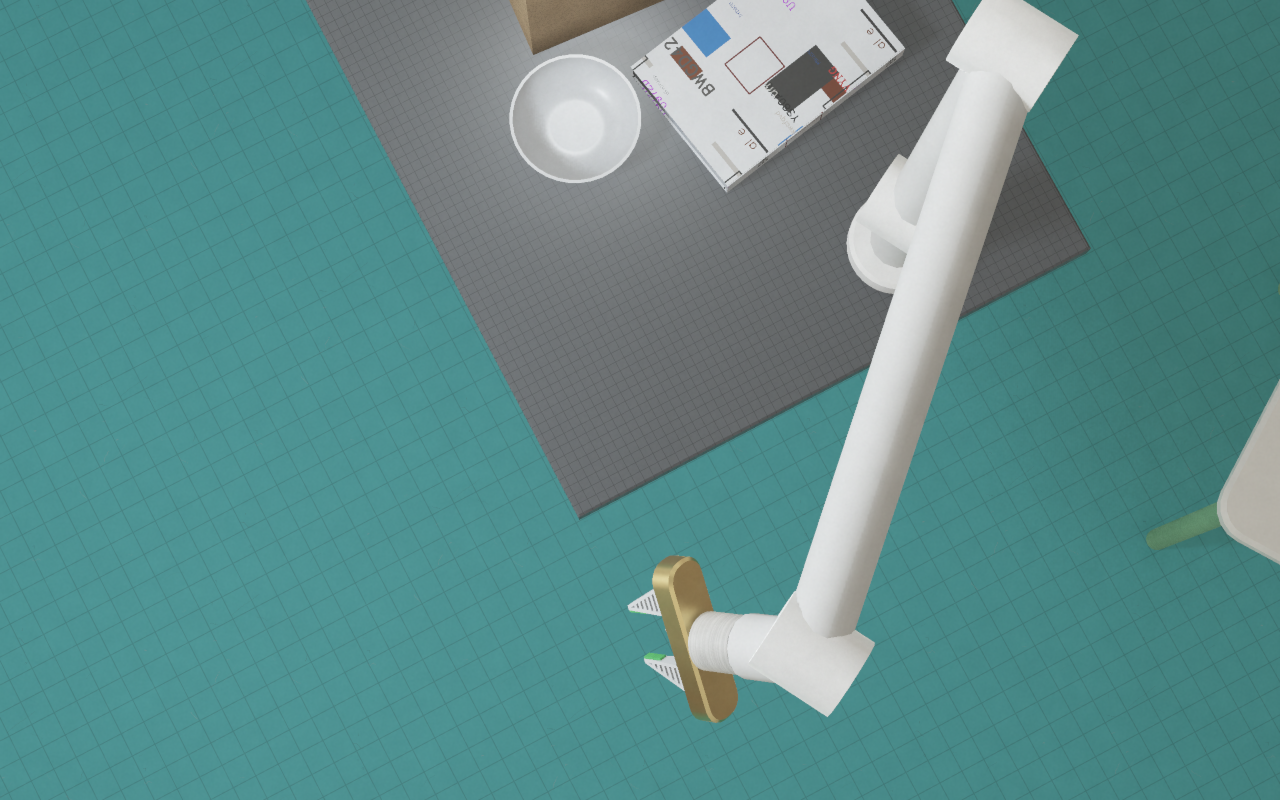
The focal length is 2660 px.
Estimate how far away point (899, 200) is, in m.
2.393
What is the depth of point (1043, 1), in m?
3.586
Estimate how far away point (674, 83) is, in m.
2.597
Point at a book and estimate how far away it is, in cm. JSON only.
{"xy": [762, 75], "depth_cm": 259.8}
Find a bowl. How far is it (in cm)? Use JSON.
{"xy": [575, 118], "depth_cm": 261.7}
